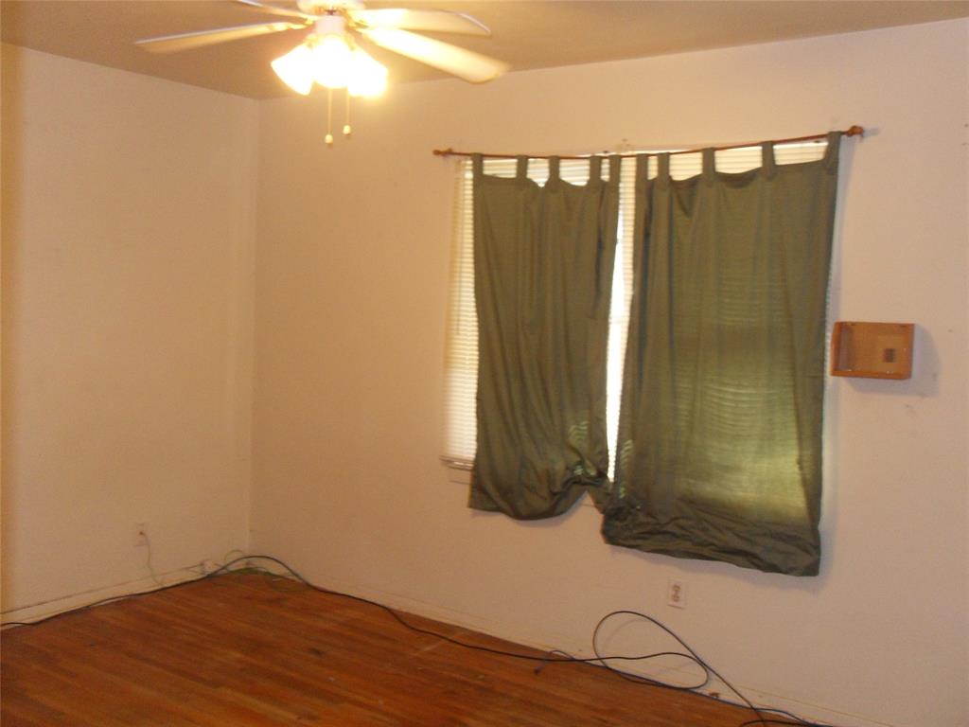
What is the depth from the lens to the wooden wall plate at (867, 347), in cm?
330.6
